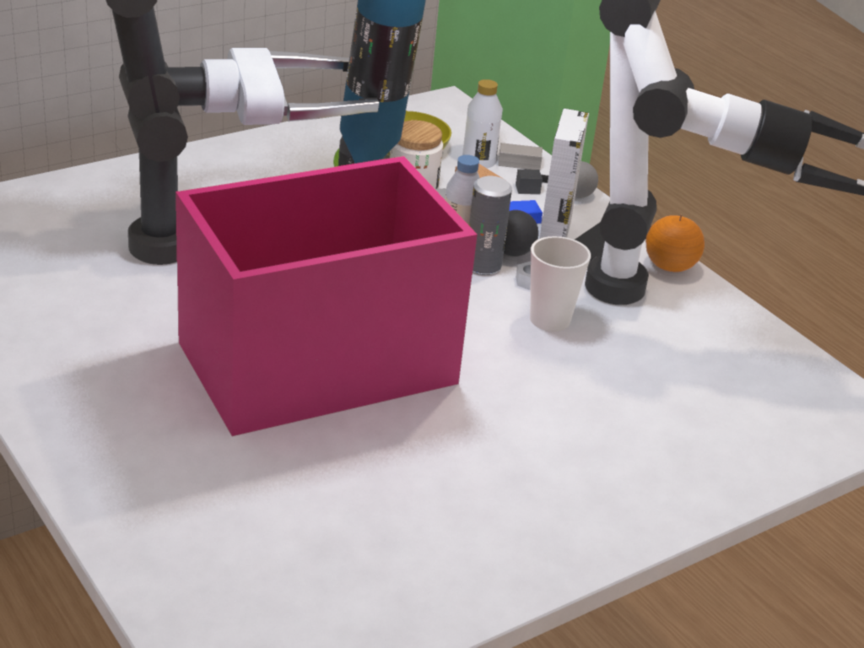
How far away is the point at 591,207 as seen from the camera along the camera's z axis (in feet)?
7.22

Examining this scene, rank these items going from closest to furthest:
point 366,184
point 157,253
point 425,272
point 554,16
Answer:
1. point 425,272
2. point 366,184
3. point 157,253
4. point 554,16

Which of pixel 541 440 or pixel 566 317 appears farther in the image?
pixel 566 317

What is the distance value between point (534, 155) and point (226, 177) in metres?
0.49

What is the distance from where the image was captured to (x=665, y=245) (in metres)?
2.02

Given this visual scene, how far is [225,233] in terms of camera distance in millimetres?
1746

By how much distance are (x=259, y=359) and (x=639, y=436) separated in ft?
1.55

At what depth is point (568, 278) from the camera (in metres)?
1.85

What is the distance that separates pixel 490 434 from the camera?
67.75 inches

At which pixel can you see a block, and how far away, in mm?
(520,156), 2270 mm

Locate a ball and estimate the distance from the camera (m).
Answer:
[520,233], 2.017 m

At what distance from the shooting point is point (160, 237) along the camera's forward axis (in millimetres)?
1955

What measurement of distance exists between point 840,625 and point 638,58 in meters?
1.30

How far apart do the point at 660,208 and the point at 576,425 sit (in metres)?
2.14

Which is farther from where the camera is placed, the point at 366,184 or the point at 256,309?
the point at 366,184

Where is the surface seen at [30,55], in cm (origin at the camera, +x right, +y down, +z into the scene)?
(-59.5, -39.9, 212.4)

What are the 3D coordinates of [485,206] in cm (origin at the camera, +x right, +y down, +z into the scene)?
(7.3, -16.0, 194.7)

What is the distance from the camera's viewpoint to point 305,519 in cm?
157.2

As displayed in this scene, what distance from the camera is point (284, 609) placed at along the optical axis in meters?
1.46
